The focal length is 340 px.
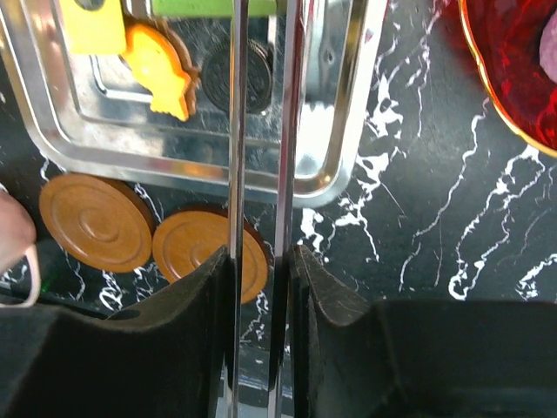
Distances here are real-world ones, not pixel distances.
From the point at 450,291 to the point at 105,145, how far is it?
0.314m

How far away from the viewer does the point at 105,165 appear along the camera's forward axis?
0.277 meters

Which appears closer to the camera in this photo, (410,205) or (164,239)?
(410,205)

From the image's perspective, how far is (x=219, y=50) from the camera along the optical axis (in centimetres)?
21.0

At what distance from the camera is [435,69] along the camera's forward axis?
0.680 feet

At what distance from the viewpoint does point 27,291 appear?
1.340 feet

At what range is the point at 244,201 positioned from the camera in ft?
0.928

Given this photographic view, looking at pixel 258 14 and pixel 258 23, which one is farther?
pixel 258 23

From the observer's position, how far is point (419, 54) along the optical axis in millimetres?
205

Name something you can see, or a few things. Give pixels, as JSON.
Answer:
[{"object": "dark round biscuit", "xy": [251, 79]}]

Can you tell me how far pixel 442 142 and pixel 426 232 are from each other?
0.243 feet

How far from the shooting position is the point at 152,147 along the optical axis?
271mm

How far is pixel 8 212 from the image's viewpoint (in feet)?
1.029

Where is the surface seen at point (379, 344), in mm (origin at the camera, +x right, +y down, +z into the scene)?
(10, 14, 35)

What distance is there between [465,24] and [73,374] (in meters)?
0.201

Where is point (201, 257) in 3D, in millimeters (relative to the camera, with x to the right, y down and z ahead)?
(-72, 42, 317)

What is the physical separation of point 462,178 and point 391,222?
6.0 centimetres

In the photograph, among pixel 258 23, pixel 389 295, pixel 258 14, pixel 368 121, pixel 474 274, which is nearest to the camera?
pixel 258 14
